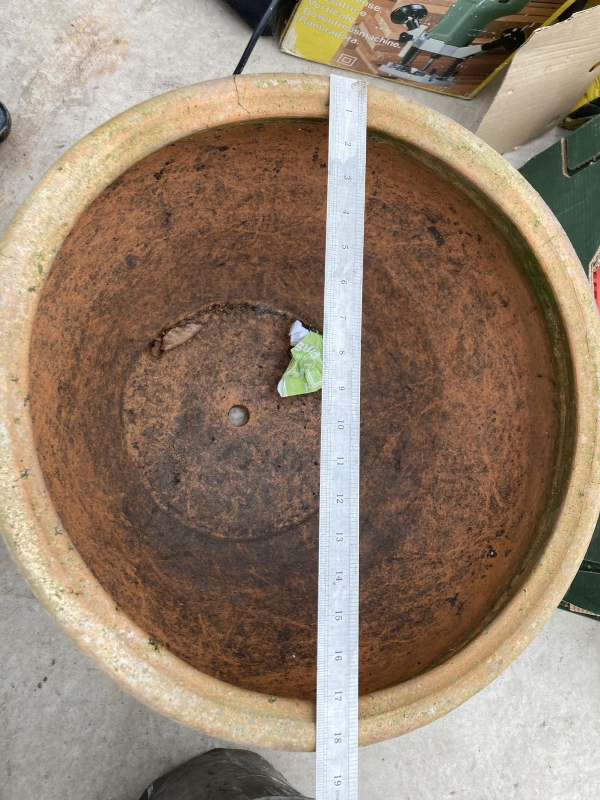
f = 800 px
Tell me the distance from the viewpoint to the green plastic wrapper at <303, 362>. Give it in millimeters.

roughly 848 millimeters

